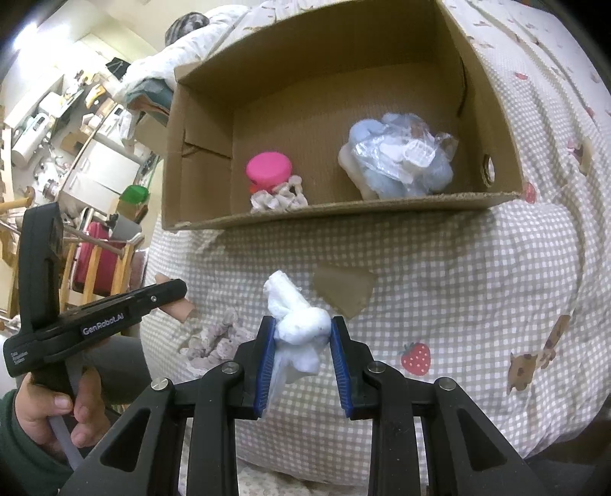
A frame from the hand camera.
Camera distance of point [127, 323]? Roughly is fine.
12 cm
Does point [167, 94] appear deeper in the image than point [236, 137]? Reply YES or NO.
YES
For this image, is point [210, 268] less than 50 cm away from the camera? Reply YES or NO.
YES
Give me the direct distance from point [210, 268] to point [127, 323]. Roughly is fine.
14 cm
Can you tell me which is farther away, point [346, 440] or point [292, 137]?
point [292, 137]
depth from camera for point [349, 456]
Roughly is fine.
13 cm
